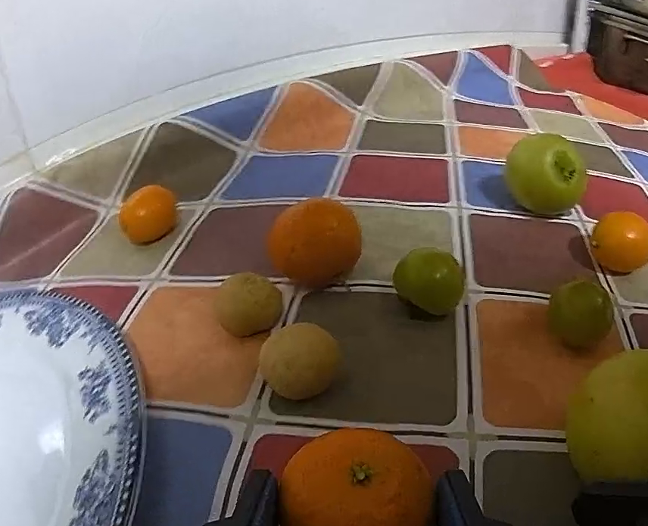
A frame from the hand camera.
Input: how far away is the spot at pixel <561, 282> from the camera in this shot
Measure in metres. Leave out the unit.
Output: 0.205
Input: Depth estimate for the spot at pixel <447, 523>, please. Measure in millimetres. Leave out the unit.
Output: 90
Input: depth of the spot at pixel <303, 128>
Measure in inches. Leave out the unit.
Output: 14.3
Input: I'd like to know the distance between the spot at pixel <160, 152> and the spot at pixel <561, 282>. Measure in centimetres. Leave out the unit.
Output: 26.4
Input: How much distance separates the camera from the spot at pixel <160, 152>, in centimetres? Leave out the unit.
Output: 30.7
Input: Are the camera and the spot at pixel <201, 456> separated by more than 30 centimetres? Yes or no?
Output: No
